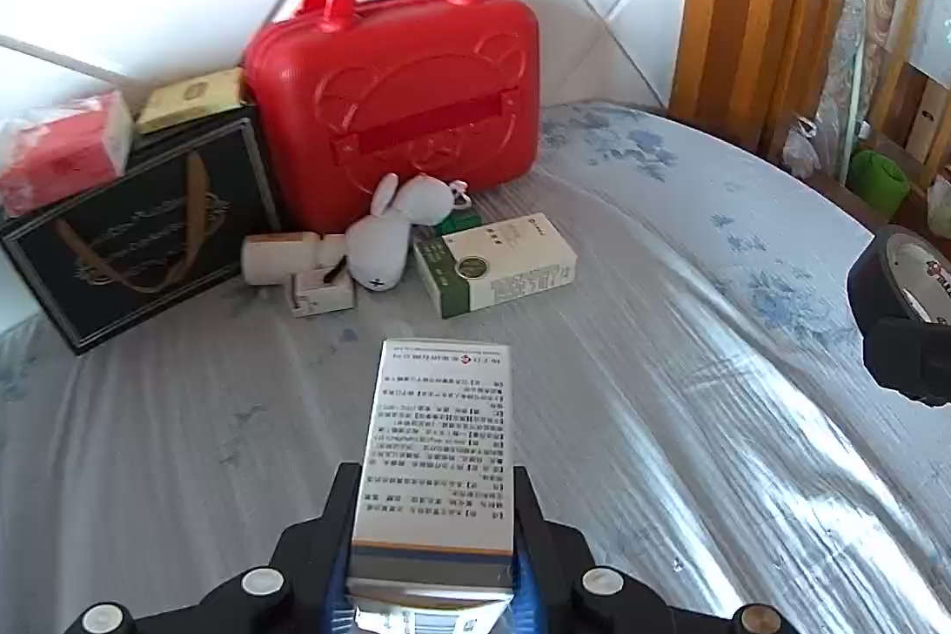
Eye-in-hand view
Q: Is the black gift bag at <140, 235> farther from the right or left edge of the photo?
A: Right
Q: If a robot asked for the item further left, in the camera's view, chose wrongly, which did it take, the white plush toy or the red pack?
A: The white plush toy
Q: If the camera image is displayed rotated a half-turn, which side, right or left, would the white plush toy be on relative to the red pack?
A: Left
